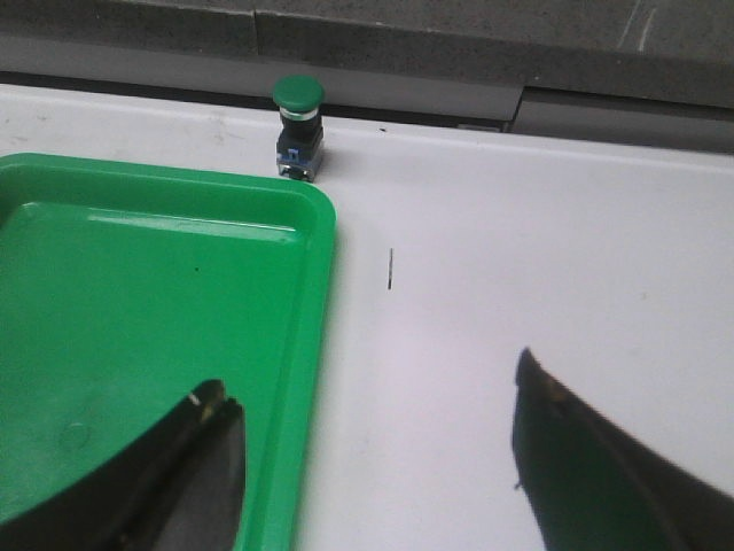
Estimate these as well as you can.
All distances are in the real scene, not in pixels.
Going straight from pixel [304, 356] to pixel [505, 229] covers 20.2 centimetres.
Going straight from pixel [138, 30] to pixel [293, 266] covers 23.1 centimetres.
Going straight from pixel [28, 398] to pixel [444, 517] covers 25.0 centimetres.
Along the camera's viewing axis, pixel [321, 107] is 52.0 centimetres out.
